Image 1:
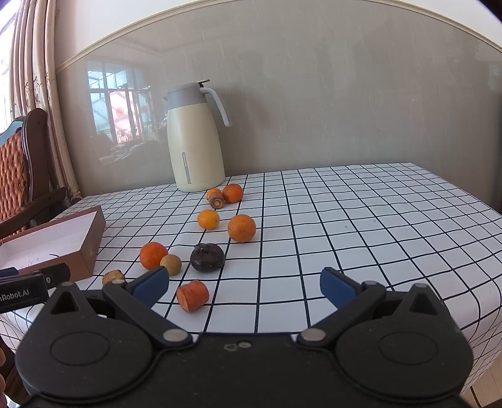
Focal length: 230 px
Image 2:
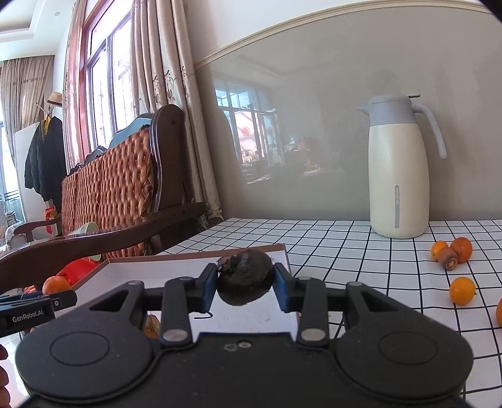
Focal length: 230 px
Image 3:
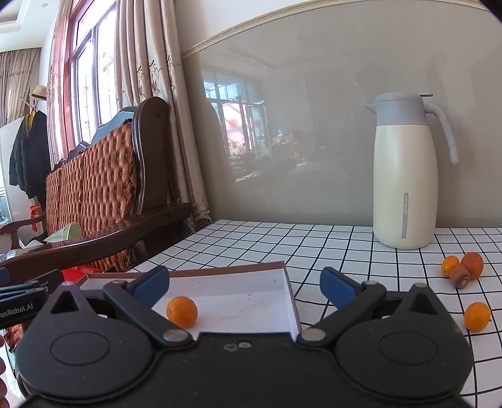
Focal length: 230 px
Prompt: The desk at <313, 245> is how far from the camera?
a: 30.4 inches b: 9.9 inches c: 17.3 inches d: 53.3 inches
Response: c

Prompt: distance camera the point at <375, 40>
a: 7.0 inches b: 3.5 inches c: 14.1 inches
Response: c

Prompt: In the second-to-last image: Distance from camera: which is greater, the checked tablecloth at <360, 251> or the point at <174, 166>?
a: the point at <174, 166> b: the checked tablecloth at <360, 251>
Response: a

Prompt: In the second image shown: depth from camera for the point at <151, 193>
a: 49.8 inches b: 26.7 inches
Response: b

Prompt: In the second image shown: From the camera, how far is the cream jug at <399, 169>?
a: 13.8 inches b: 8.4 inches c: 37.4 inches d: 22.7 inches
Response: a

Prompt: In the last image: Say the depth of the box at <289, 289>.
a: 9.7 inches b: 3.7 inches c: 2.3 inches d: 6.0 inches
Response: a

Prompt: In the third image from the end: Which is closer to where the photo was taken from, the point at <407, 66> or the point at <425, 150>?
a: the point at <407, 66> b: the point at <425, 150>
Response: a

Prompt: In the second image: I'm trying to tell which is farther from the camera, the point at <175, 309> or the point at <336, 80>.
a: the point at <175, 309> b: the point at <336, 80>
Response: b

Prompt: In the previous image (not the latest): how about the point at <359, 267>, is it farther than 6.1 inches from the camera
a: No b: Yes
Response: b

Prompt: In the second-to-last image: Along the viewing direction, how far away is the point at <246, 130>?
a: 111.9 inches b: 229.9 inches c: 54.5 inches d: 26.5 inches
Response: d

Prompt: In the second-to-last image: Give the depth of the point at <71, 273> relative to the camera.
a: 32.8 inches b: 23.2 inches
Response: b

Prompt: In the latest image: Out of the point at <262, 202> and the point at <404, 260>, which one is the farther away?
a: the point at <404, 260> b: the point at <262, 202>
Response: b

